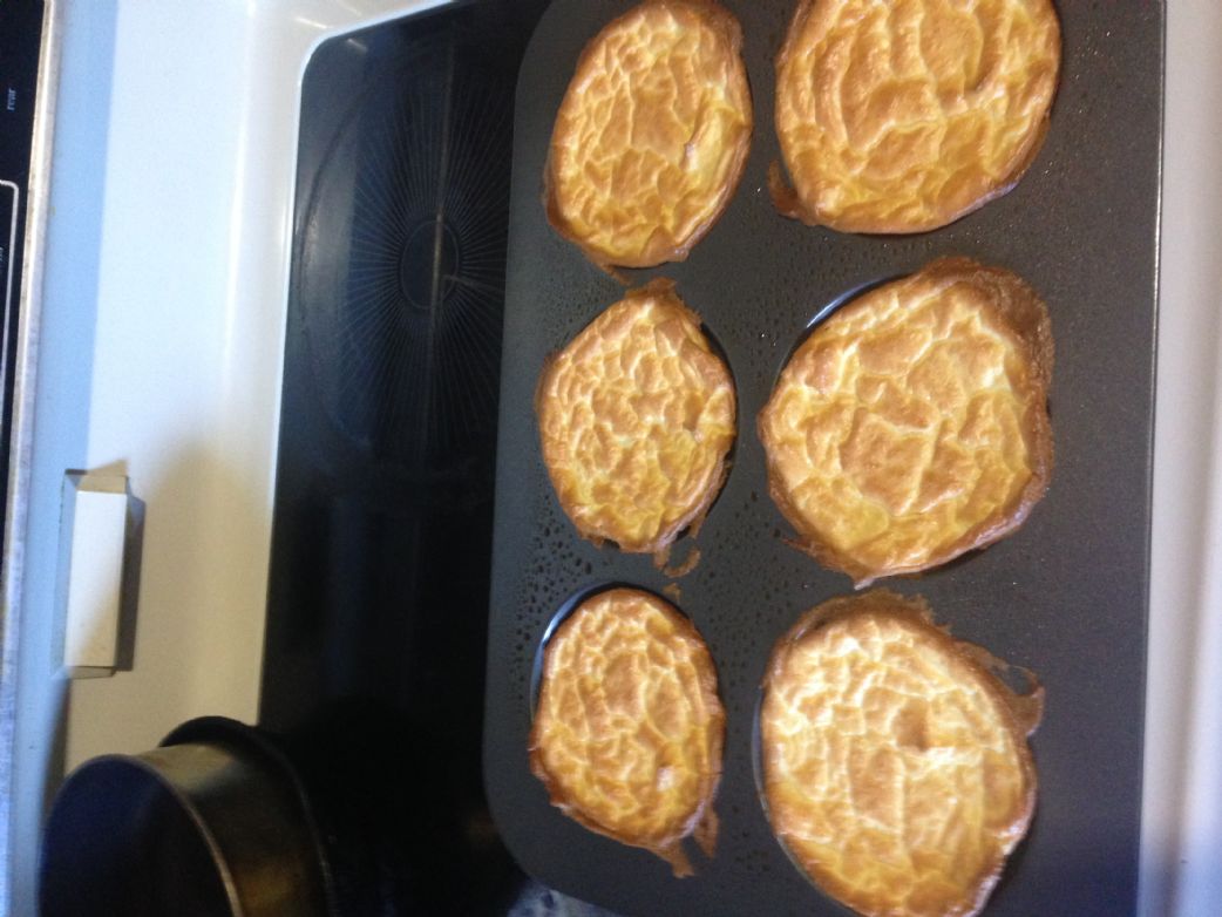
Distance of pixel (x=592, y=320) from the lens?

about 0.446 metres

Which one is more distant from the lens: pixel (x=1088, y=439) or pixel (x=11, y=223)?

pixel (x=11, y=223)

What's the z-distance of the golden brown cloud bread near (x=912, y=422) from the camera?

about 0.391 metres

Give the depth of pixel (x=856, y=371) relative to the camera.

about 0.399 metres

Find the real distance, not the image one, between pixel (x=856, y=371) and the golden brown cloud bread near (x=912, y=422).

about 0.023 metres

